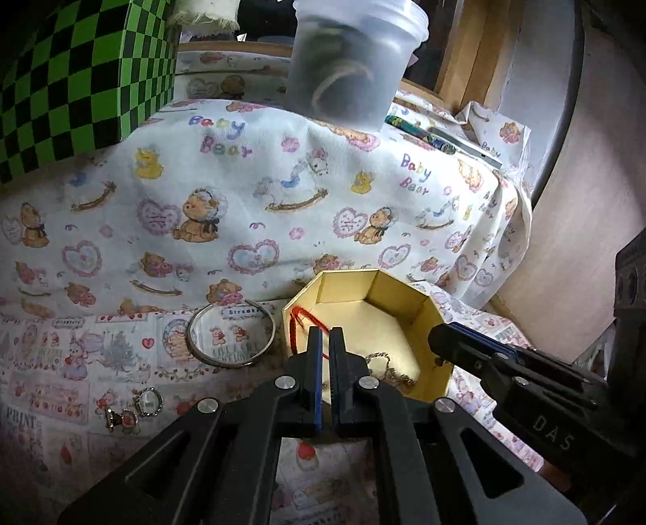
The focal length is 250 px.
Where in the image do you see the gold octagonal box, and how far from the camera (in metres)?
[407, 319], 0.210 metres

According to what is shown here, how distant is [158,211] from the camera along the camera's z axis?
0.117 m

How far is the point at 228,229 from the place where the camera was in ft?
0.477

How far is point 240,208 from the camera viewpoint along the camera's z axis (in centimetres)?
14.0

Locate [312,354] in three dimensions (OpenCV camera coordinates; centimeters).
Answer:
(-0.4, 3.4, 9.6)

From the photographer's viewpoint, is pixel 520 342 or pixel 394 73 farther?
pixel 520 342

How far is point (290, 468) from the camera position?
111 millimetres

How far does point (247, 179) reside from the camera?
12.8 cm

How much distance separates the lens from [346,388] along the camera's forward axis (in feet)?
0.250

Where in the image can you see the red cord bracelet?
(304, 323)

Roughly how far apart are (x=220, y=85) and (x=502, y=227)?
35.8cm

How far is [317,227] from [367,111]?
0.090m

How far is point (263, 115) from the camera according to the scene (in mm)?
114

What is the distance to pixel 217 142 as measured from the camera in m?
0.106

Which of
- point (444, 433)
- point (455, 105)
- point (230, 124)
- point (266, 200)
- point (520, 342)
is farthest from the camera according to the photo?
point (455, 105)

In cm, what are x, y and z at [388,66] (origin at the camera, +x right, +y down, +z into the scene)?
(4.4, -13.2, 11.7)

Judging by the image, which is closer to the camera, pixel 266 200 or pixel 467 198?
pixel 266 200

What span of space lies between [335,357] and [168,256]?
0.124 m

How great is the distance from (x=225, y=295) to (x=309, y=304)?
0.225ft
